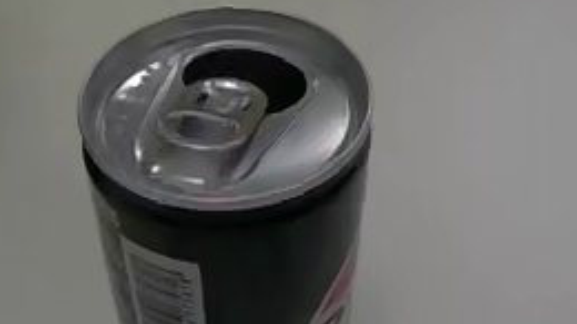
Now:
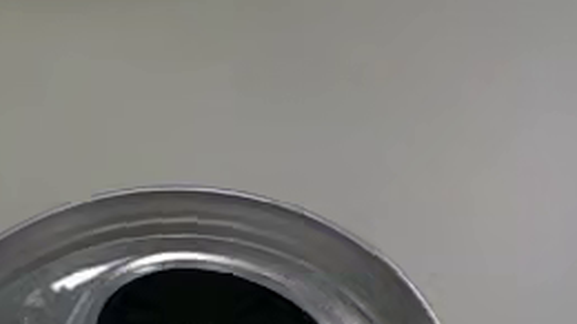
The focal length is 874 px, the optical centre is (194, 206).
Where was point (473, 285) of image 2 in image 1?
[438, 123]
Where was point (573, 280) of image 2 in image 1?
[511, 118]
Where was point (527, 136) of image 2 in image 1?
[481, 23]
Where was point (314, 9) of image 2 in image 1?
out of view
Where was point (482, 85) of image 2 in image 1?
out of view
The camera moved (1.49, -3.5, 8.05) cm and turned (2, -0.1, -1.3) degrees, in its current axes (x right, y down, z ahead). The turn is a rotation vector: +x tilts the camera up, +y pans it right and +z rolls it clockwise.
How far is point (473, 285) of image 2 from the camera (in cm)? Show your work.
In image 1: (438, 123)
Lens distortion: small
Without the rotation = (438, 123) rotated by (-2, 0.1, 1.3) degrees = (440, 159)
Parallax in y = 159 - 285 = -126 px
Pixels from centre = 159 - 206 = -47 px
Depth = (focal length · move down - pixels from centre · move ahead) / parallax = (874 · (-3.5) - (-47) · 8.05) / (-126) = (-3059 - (-378.35)) / (-126) = -2680.65 / (-126) = 21.3 cm
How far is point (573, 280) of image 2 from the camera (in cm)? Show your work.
In image 1: (511, 118)
Lens distortion: small
Without the rotation = (511, 118) rotated by (-2, 0.1, 1.3) degrees = (513, 156)
Parallax in y = 156 - 280 = -124 px
Pixels from centre = 156 - 206 = -50 px
Depth = (focal length · move down - pixels from centre · move ahead) / parallax = (874 · (-3.5) - (-50) · 8.05) / (-124) = (-3059 - (-402.5)) / (-124) = -2656.5 / (-124) = 21.4 cm
